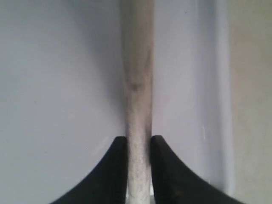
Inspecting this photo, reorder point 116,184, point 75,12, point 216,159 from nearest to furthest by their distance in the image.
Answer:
point 116,184, point 75,12, point 216,159

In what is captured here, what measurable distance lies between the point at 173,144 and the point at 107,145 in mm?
45

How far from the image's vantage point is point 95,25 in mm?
125

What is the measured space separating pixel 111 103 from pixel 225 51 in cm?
7.8

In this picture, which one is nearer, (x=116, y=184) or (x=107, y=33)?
(x=116, y=184)

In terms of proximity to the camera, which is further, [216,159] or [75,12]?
[216,159]

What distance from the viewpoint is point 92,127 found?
0.139 meters

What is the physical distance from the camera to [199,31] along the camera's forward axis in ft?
0.412

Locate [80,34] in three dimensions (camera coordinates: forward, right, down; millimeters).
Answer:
(126, -33, -35)

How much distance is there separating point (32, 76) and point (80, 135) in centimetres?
4.8

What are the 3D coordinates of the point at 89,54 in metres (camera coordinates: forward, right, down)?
(0.129, -0.028, -0.024)

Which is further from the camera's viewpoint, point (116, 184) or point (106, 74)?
point (106, 74)

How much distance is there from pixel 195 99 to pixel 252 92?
0.122 ft

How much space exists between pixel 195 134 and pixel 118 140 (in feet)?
0.192

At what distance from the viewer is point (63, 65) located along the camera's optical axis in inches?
5.11

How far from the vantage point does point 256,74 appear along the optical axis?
0.440 feet

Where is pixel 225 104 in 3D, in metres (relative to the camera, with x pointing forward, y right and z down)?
(0.138, 0.058, 0.007)

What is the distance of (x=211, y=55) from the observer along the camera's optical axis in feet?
0.423

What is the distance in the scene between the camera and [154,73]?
132mm

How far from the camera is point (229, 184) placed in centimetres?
15.3

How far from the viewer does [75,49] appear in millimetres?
128

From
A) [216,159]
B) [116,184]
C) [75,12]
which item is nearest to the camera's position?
[116,184]

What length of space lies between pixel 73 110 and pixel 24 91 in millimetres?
33
